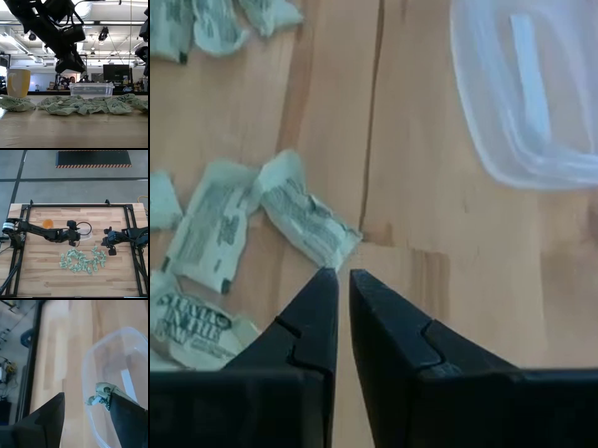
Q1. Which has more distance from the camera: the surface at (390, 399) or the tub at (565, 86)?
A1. tub at (565, 86)

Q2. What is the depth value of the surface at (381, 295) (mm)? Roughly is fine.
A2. 90

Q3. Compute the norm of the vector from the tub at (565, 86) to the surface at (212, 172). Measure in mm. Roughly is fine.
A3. 193

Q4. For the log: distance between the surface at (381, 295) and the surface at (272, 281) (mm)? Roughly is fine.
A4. 91

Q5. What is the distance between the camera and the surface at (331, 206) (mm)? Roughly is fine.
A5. 185

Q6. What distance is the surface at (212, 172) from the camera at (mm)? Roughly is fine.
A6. 176

